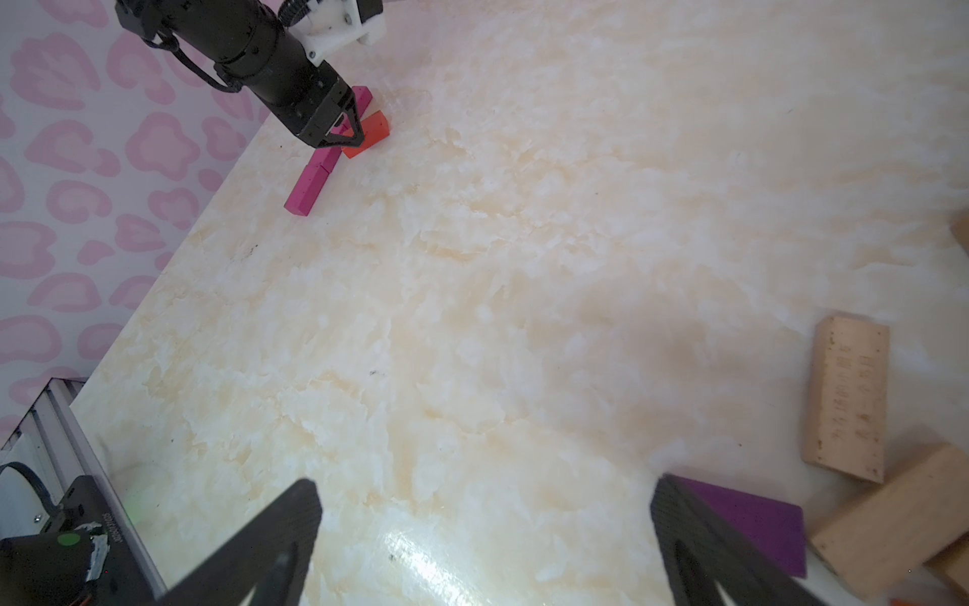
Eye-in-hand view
**Question:** When pixel columns are numbered from the left, which object has the smaller column index, the orange block located at (375, 124) or the purple block located at (768, 520)?
**Answer:** The orange block.

**Question:** If this photo were mirrored by mistake, on which side of the orange block located at (375, 124) would the plain wood block located at (843, 445) appear, right or left?
**Answer:** Left.

**Question:** Should an alarm that triggers when the plain wood block located at (843, 445) is right of the gripper in the camera view stay silent?
**Answer:** No.

**Question:** If y grows downward from the top of the photo, does the plain wood block located at (843, 445) have a bigger y than the orange block located at (375, 124)?
**Answer:** Yes.

**Question:** Is the claim 'the plain wood block located at (843, 445) is nearer the camera than the orange block located at (375, 124)' false?
**Answer:** No.

